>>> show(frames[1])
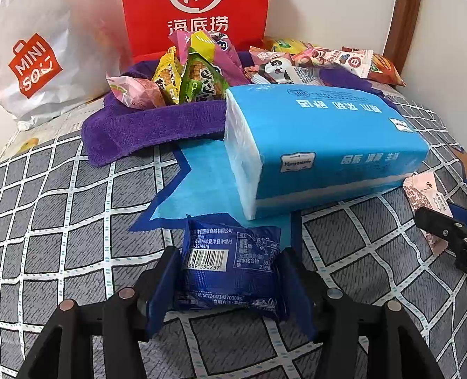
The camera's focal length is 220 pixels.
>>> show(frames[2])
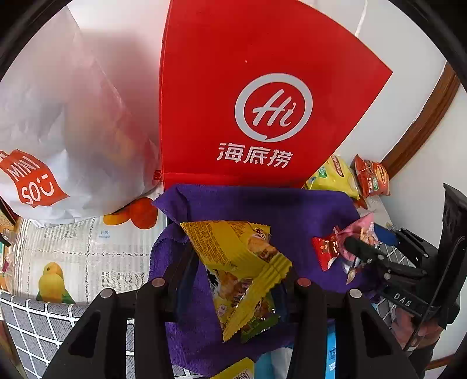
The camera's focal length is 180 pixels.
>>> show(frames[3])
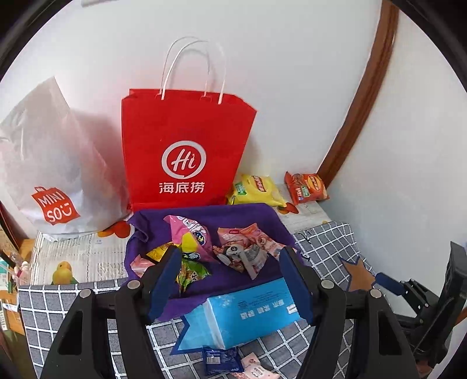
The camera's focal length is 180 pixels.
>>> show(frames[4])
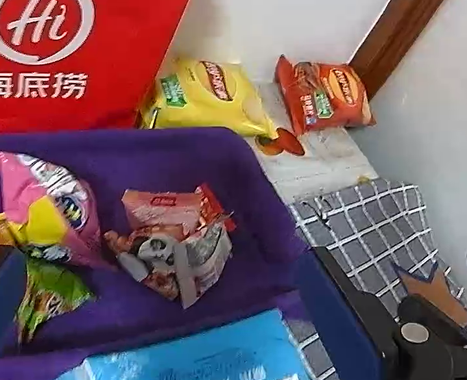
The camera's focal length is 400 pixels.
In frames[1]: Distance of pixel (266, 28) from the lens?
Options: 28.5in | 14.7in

14.7in

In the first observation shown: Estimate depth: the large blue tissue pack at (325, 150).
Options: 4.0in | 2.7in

4.0in

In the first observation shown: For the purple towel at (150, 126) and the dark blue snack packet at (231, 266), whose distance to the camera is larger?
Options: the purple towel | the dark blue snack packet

the purple towel

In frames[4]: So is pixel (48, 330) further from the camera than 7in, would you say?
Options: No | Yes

Yes

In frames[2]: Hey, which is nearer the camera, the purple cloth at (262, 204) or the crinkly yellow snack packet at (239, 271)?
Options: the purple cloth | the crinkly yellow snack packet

the crinkly yellow snack packet

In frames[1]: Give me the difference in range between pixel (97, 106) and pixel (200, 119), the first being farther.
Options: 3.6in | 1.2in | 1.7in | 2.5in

3.6in

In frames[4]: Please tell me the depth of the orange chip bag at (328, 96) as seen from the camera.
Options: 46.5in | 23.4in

23.4in

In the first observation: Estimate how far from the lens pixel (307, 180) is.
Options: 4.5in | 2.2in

4.5in

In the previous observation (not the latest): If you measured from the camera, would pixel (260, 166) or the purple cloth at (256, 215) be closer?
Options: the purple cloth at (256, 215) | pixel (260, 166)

the purple cloth at (256, 215)

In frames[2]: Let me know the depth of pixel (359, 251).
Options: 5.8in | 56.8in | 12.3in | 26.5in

5.8in

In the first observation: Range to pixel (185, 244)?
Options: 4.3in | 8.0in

4.3in

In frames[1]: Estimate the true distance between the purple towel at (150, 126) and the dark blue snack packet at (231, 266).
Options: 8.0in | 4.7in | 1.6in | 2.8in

4.7in

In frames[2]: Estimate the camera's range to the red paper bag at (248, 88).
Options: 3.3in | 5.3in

5.3in

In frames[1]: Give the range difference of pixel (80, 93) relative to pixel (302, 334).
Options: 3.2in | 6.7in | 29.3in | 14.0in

6.7in

